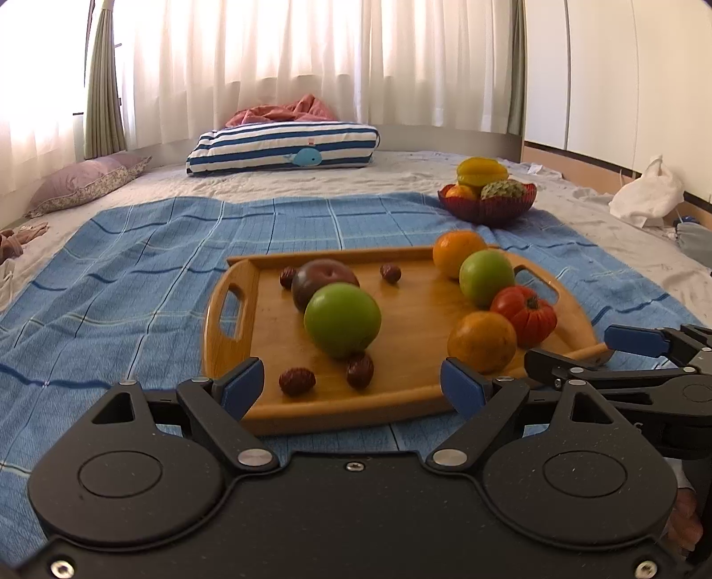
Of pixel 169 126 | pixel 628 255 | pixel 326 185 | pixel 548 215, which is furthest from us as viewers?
pixel 169 126

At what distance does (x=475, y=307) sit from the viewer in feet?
1.100

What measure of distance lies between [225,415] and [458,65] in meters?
1.930

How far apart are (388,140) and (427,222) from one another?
3.949ft

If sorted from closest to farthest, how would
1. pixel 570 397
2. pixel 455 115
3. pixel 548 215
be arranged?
pixel 570 397 → pixel 548 215 → pixel 455 115

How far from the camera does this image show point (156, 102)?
1.314 metres

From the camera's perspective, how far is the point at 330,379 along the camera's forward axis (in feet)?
0.805

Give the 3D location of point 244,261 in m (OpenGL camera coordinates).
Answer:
(-0.133, 0.024, -0.385)

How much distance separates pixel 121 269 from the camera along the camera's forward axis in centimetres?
39.6

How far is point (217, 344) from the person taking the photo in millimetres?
239

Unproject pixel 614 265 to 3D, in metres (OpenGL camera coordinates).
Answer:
(0.448, 0.026, -0.445)

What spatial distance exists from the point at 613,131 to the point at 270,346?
1.401 m

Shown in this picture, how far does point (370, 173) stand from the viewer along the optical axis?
3.415 ft

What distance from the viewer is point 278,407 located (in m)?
0.195

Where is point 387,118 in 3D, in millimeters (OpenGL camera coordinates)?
(168, 841, -1578)

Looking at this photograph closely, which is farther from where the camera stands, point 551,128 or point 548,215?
point 551,128

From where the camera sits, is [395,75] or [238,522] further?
[395,75]

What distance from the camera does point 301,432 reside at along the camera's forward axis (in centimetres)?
20.1

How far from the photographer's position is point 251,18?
1.221 meters

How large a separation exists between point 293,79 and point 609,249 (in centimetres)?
156.6

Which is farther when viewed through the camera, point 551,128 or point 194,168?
point 551,128

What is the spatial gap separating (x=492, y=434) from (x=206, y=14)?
6.321 feet
